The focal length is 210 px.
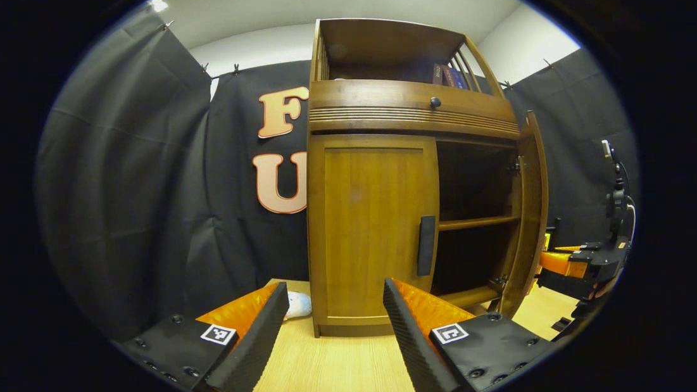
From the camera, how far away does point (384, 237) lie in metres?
0.383

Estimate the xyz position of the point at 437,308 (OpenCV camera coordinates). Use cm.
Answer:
(5.5, 7.6, 9.6)

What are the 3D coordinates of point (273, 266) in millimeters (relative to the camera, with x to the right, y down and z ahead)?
(-388, 425, 955)

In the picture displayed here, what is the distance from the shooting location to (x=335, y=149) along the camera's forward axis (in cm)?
37.3

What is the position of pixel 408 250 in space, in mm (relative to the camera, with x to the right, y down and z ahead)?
(123, 125, 385)

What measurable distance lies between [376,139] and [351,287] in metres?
0.346

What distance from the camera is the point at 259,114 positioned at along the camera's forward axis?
35.95 inches

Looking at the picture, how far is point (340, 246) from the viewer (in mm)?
383

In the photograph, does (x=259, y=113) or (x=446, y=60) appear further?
(x=259, y=113)

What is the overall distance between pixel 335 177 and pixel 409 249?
0.223 metres

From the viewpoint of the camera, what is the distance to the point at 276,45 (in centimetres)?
93.7

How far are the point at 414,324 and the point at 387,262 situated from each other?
0.316m

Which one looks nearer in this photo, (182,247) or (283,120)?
(182,247)

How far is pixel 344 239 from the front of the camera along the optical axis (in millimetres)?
383

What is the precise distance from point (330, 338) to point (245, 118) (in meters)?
1.170

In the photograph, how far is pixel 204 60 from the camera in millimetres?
818

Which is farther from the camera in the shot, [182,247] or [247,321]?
[182,247]

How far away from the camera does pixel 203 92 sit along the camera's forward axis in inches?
30.85

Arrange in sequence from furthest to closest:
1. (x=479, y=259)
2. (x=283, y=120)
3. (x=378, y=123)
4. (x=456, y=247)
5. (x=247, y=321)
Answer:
(x=283, y=120), (x=456, y=247), (x=479, y=259), (x=378, y=123), (x=247, y=321)

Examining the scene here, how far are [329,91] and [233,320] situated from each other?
0.436 metres

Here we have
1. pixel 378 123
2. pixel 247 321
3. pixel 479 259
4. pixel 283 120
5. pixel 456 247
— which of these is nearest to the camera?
pixel 247 321

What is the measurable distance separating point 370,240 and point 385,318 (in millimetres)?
236

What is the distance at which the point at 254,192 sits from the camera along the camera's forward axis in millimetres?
928
